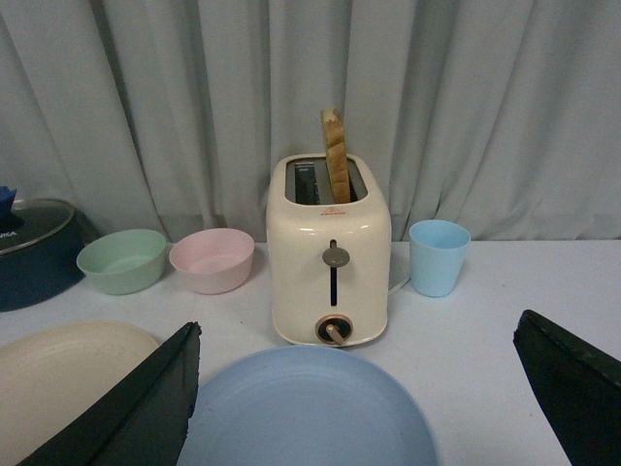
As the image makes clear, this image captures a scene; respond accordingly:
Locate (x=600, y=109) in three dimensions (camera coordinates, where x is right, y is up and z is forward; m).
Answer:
(0.369, 0.164, 0.489)

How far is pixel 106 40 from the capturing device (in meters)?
0.474

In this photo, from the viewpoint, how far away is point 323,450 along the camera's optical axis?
327 mm

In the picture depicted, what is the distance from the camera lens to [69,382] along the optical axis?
0.396 meters

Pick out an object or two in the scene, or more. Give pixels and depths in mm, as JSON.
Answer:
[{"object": "light blue plate", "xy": [306, 413], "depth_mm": 359}]

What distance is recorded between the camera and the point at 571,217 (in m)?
0.589

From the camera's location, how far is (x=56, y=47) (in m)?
0.456

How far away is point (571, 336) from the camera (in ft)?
0.278

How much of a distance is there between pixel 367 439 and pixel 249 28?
0.449 metres

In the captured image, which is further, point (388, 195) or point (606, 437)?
point (388, 195)

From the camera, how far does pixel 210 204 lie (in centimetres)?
57.8

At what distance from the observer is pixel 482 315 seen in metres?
0.480

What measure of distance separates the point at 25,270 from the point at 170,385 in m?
0.526

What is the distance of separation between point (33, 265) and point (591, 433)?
585mm

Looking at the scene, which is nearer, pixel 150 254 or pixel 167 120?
pixel 167 120

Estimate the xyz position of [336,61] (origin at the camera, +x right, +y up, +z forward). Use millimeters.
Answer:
(31, 216, 472)

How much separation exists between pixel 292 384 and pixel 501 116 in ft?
1.373

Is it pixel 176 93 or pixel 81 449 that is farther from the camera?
pixel 176 93
